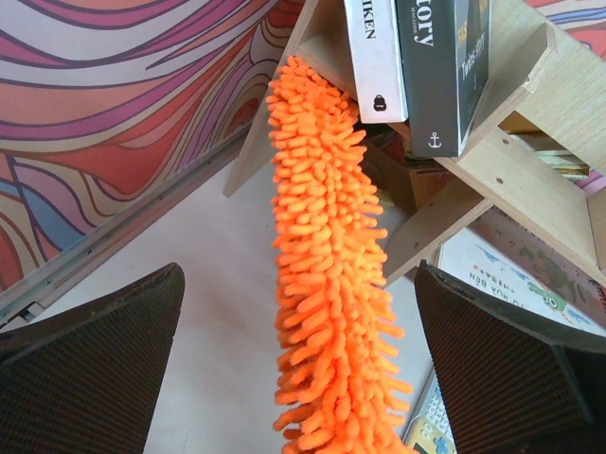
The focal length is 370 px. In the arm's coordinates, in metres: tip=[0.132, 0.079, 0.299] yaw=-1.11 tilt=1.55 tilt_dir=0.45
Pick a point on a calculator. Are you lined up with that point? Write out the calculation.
Calculator: at (428, 435)
Spot straight below the gripper: (175, 416)
Error right in the image ≈ 0.294 m
Error up in the image ≈ -0.001 m
Image right, in the arm's axes = (cos(yaw), sin(yaw)) = (cos(-1.11), sin(-1.11)) = (0.445, -0.896)
Image up, in the arm's axes = (-sin(yaw), cos(yaw)) = (0.896, 0.445)
Move = error right · image right + error up · image up = 0.294 · (0.445, -0.896) + (-0.001) · (0.896, 0.445) = (0.130, -0.264) m
New position = tip + move = (0.132, 0.079) + (0.130, -0.264) = (0.262, -0.185) m
Length of the move = √(0.130² + (-0.264)²) = 0.294 m
Lined up (within 0.02 m)? 0.294 ≥ 0.02, so no
